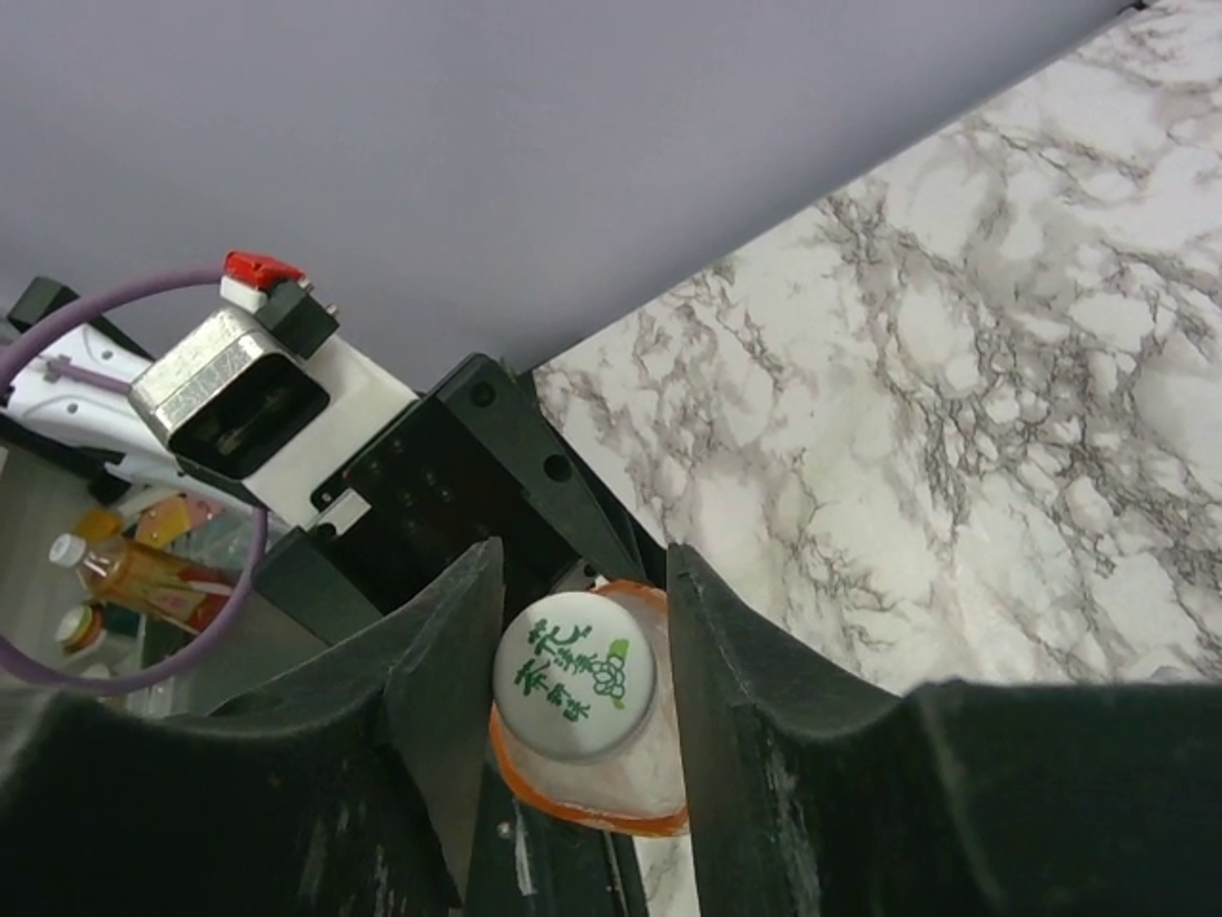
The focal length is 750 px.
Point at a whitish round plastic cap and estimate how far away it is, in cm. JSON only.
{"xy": [575, 673], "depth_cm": 12.9}
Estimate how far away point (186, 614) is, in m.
0.83
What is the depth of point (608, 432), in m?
0.71
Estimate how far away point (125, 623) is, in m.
2.11
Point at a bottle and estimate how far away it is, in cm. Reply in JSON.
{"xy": [128, 574], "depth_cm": 78.0}
